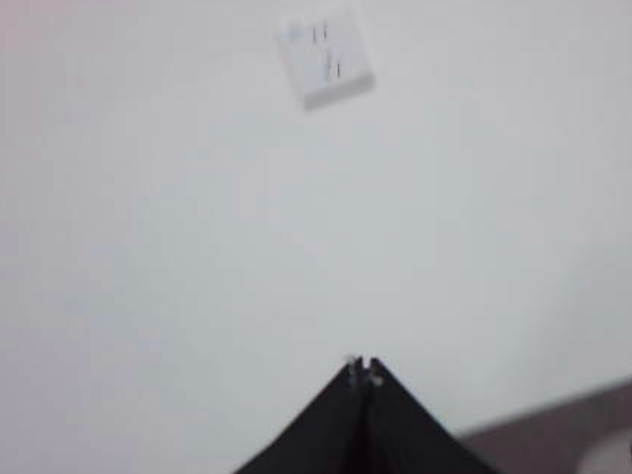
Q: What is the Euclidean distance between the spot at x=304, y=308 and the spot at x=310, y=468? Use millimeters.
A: 734
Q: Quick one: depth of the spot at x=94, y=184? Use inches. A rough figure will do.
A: 31
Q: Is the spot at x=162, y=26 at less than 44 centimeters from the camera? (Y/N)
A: N.
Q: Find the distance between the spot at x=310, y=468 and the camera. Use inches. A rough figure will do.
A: 3
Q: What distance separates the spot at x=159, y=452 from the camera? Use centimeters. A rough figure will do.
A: 85
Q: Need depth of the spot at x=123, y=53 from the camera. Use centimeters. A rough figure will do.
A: 78
